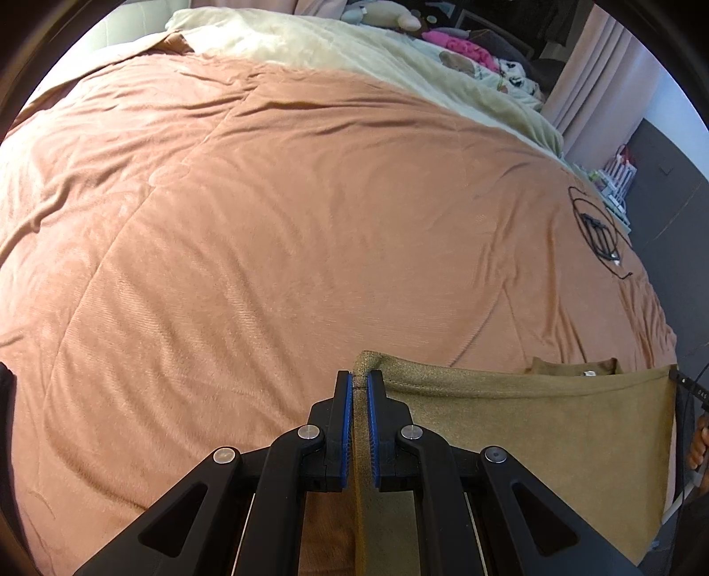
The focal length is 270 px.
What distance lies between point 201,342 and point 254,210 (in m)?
0.13

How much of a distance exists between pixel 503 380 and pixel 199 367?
0.19 m

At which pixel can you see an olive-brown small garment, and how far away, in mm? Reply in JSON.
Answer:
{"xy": [532, 426], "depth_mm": 151}

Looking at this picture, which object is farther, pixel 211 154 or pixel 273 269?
pixel 211 154

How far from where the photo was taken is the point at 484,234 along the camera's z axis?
276 mm

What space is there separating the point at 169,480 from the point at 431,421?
0.501 ft

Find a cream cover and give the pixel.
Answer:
(319, 44)

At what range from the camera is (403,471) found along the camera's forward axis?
64 millimetres

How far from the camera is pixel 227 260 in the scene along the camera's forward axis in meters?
0.18

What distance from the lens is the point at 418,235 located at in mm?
247

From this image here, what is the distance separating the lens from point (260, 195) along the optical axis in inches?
9.12

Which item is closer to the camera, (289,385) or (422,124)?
(289,385)

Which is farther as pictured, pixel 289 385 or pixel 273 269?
pixel 273 269

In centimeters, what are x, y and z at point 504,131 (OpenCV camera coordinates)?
(35.6, -41.8, 48.3)

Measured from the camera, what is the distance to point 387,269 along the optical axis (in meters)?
0.22

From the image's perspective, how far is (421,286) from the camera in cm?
21.4

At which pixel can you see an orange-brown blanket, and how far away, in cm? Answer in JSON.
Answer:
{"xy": [266, 248], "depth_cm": 19.9}

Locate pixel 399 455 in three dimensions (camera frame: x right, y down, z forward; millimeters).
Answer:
(13, 43, 70)

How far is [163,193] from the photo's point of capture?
206 mm

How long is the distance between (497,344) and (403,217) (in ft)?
0.49
